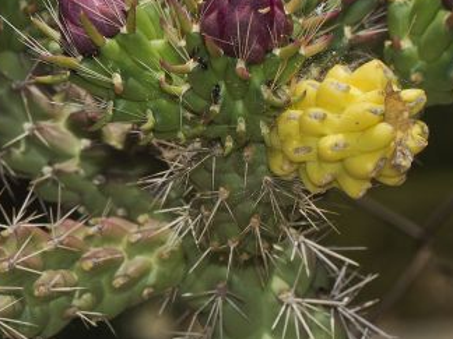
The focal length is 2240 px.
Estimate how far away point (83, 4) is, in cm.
54.8
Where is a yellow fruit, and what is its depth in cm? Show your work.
Pixel: (348, 130)
Opposite edges: (269, 151), (422, 109)
Span in the image = sqrt((422 - 269)**2 + (151 - 109)**2) = 159 px
True span ~ 3.8 cm
Depth = focal length * true span / span in the image = 2240 * 3.8 / 159 = 53.5 cm
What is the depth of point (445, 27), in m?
0.568
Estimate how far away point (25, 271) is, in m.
0.596
